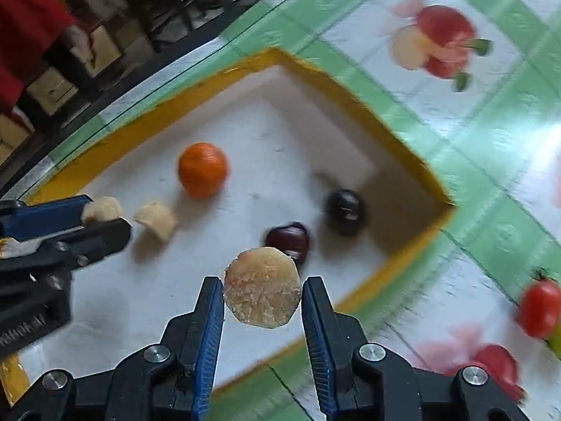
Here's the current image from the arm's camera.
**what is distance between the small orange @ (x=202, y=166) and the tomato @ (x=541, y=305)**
~225mm

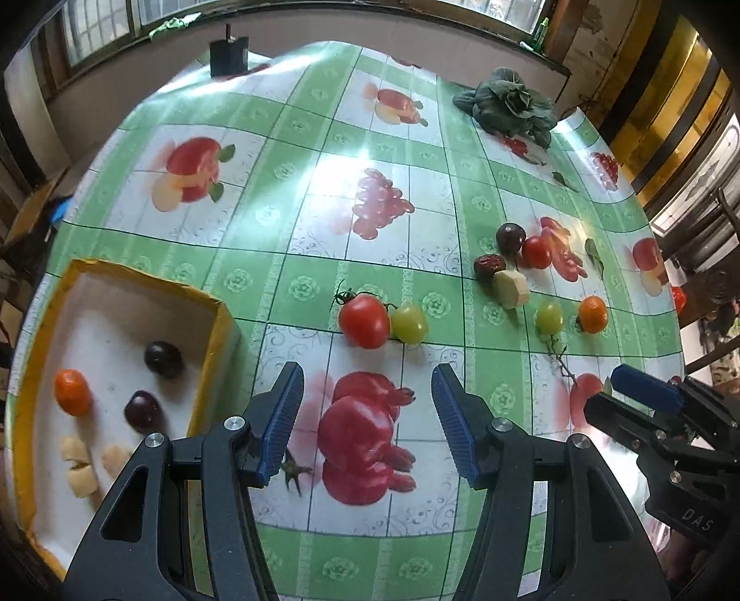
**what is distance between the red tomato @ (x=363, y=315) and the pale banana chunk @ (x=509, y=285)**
~116mm

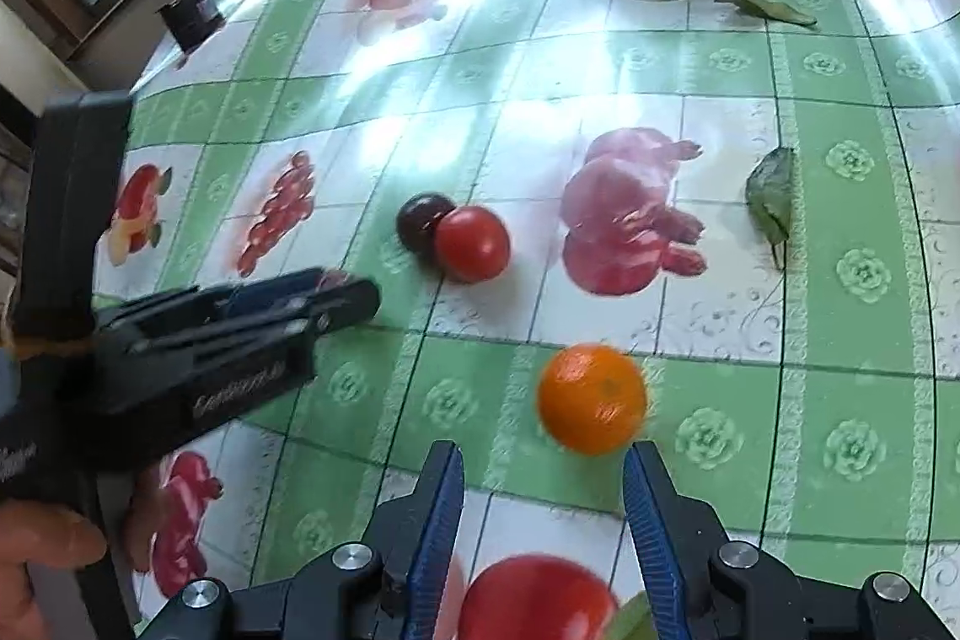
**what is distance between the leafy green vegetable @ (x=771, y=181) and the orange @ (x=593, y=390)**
~119mm

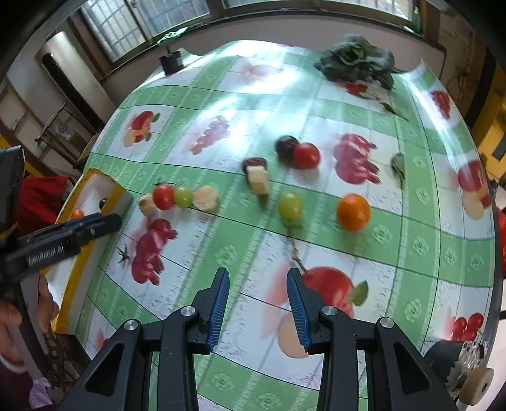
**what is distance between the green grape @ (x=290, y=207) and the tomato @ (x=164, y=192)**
~153mm

